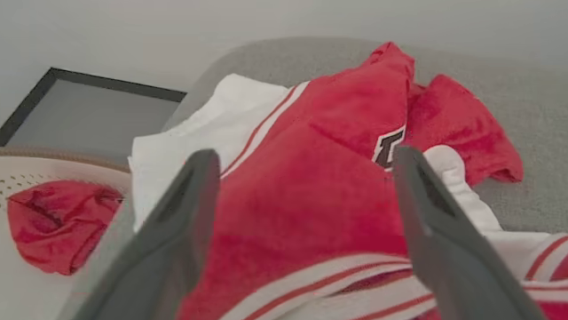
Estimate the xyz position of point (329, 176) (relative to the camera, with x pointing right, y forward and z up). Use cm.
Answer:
(2.4, 23.8, -0.8)

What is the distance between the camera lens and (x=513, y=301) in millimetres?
66

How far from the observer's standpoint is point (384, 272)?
221 millimetres

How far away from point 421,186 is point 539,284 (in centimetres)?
13.8

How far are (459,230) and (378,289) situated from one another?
0.470 feet

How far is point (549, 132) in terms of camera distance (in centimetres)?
32.0

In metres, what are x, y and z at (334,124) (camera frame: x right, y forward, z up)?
(0.031, 0.273, 0.023)

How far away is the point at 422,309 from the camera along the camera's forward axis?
0.661ft

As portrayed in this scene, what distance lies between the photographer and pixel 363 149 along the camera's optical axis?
26.3cm

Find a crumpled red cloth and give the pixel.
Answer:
(60, 220)

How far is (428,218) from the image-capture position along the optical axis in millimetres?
83

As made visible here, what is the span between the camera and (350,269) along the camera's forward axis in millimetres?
225

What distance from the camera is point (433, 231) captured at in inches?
3.19
